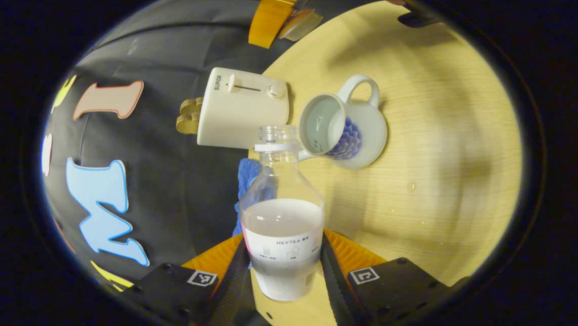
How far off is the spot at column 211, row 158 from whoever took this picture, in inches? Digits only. 15.8
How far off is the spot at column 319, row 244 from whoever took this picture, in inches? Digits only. 3.9
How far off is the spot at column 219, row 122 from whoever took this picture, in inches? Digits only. 10.3
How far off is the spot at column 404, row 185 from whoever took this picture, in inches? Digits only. 5.3
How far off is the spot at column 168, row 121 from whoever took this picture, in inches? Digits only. 13.4
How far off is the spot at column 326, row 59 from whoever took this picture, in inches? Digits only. 9.1
